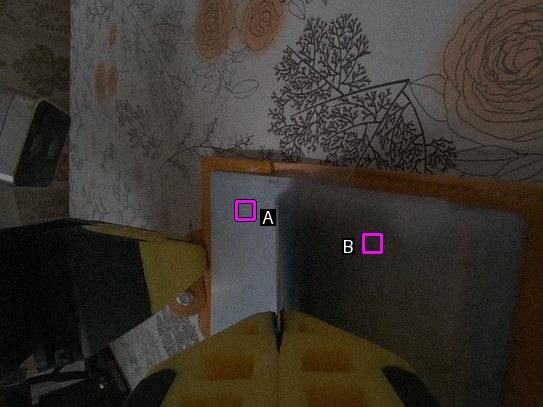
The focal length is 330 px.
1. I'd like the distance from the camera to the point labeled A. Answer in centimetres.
14.9 cm
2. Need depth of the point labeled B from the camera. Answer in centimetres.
9.8 cm
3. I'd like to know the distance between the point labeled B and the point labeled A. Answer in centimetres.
6.7 cm
